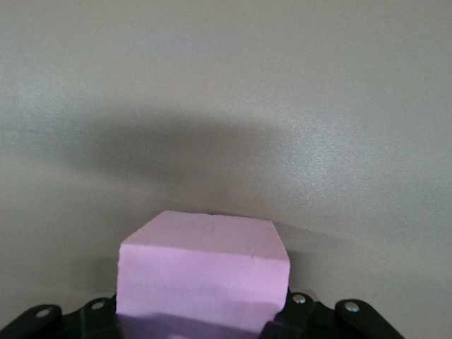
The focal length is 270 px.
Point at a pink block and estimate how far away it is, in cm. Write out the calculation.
Position in the image: (201, 275)
Endpoints: (118, 275), (288, 275)
Apparent size = 288 - 118 = 170 px
True size ≈ 6.4 cm
Depth = focal length · true size / apparent size = 270 · 6.4 / 170 = 10.2 cm
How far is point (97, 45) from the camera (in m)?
0.15
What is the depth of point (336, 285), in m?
0.16
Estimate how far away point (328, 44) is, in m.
0.15
